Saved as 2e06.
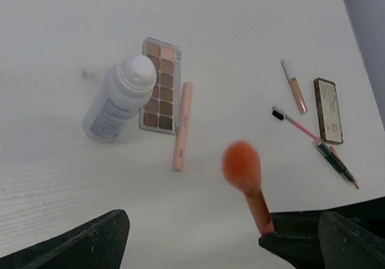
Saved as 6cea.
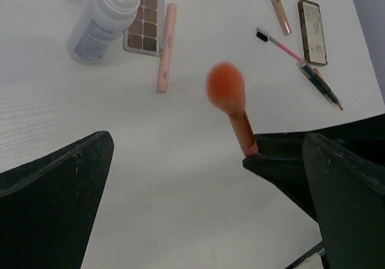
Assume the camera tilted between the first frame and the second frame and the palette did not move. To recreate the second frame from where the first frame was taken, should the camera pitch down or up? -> Down
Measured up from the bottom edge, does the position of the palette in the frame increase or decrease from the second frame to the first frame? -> Decrease
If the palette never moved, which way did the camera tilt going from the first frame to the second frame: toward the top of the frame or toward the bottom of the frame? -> Toward the bottom of the frame
